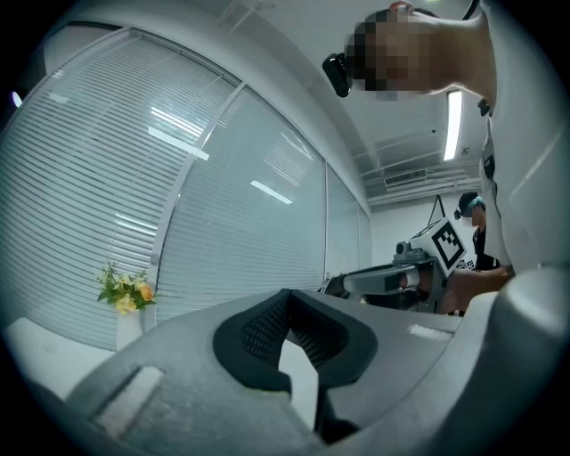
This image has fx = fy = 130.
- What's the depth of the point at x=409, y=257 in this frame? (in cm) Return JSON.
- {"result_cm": 17}
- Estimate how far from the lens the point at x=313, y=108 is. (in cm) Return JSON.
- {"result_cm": 145}
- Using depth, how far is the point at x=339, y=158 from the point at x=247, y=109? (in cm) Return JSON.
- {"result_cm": 153}
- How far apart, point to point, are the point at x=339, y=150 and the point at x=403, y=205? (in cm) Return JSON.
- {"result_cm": 204}
